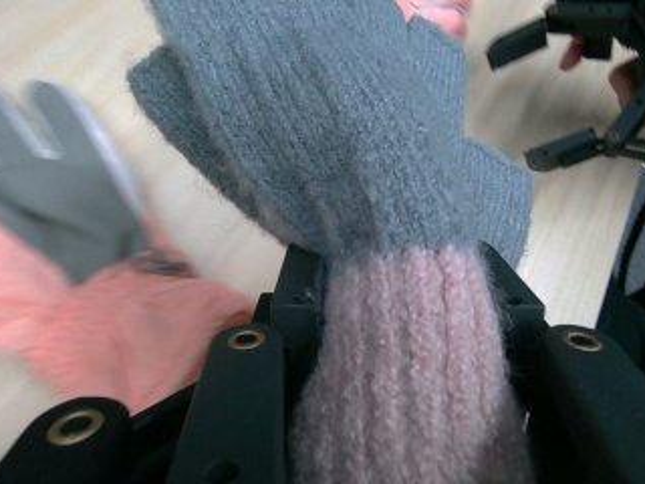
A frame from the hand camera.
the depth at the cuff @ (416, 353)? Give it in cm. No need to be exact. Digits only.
7
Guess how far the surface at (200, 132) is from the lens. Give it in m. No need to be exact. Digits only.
0.10
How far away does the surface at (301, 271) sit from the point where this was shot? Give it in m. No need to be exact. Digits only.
0.09
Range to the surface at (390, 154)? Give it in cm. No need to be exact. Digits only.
9
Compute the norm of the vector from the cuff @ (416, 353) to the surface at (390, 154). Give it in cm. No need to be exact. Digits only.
4
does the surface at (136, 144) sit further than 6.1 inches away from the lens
Yes.
